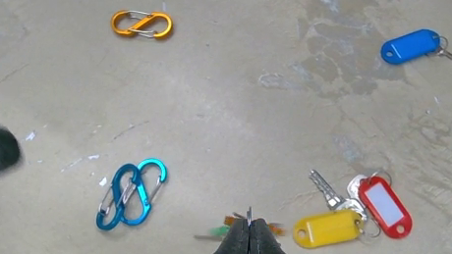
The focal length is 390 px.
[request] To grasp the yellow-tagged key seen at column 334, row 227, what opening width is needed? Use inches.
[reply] About 0.8 inches, judging by the image.
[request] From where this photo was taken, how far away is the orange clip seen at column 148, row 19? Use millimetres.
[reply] 315 millimetres from the camera.
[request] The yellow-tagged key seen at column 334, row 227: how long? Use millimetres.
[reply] It comes to about 50 millimetres.
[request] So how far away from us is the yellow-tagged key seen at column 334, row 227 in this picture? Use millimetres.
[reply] Estimated at 271 millimetres.
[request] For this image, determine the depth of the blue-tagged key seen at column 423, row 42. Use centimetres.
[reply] Close to 30.5 centimetres.
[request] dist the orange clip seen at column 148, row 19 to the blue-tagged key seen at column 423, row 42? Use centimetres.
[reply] Roughly 22.3 centimetres in a straight line.
